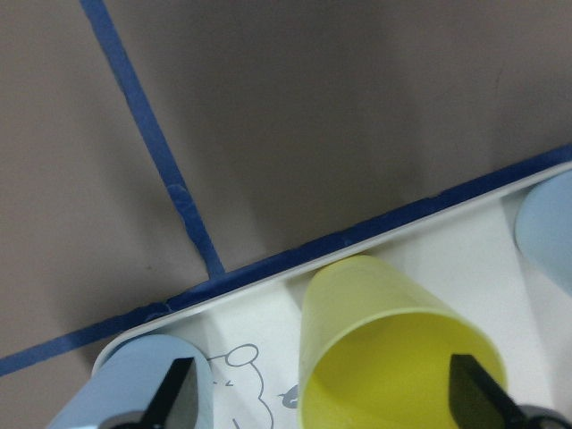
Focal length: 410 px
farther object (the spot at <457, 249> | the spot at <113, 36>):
the spot at <457, 249>
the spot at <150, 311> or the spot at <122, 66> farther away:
the spot at <150, 311>
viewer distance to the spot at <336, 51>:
20.0 centimeters
